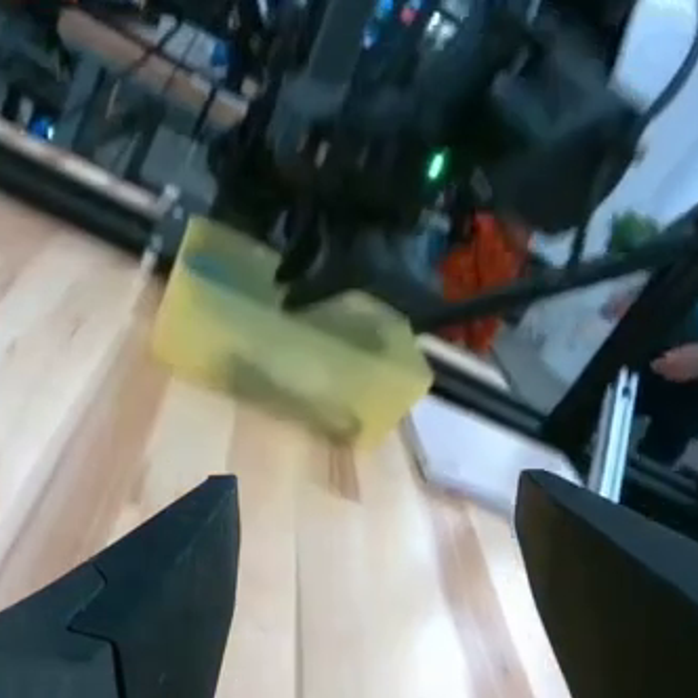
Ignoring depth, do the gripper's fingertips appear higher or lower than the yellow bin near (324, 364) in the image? Lower.
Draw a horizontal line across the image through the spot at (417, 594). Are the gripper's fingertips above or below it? Above.
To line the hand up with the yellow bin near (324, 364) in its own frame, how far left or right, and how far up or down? 0.006 meters to the left, then 0.084 meters down.
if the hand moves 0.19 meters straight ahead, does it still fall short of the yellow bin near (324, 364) Yes.
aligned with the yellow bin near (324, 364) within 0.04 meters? No.
